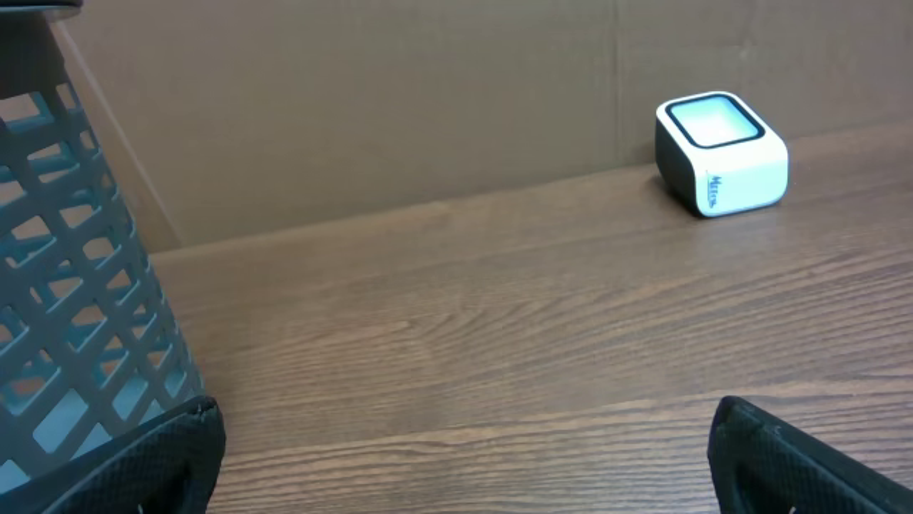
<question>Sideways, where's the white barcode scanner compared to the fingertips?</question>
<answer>9.7 inches to the right</answer>
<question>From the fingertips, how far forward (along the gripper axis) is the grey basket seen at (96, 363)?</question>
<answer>4.1 inches</answer>
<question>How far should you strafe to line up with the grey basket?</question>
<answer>6.8 inches to the left</answer>
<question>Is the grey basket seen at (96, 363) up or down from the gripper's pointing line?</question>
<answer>down</answer>
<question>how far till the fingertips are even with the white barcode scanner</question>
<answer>14.4 inches</answer>
